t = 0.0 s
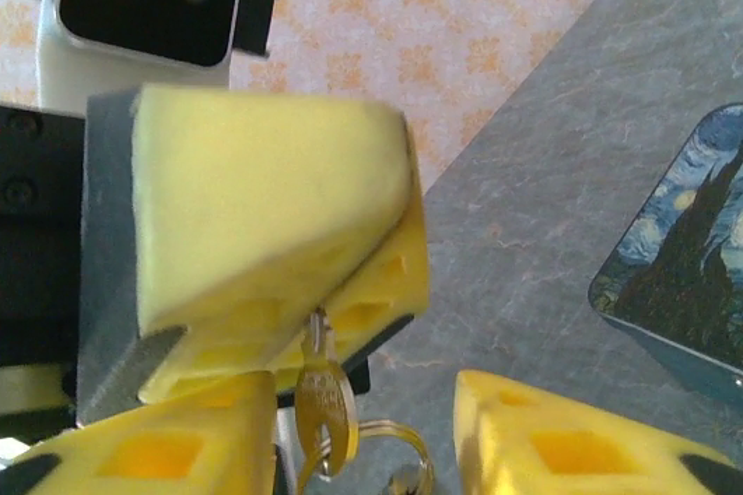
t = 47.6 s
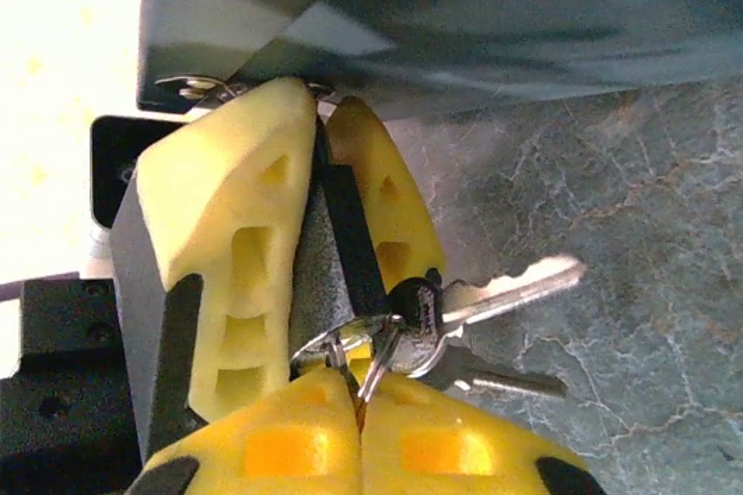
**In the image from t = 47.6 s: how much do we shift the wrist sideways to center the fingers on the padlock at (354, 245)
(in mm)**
left 2 millimeters

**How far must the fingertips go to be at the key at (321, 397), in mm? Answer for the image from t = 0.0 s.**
11 millimeters

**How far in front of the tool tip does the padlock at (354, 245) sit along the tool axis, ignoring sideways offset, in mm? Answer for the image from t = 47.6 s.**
8 millimeters

